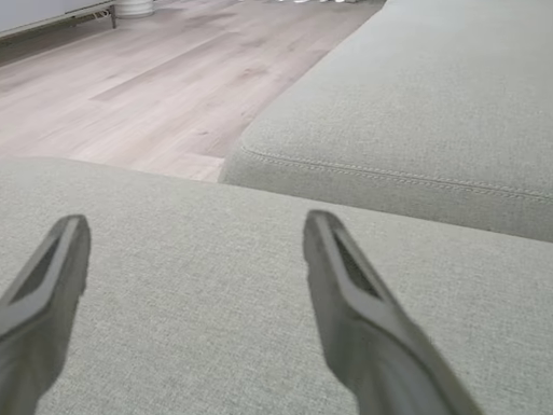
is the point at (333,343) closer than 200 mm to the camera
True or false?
True
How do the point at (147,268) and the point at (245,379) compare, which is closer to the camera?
The point at (245,379)
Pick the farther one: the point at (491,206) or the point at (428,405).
The point at (491,206)
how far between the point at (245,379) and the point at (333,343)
204 mm
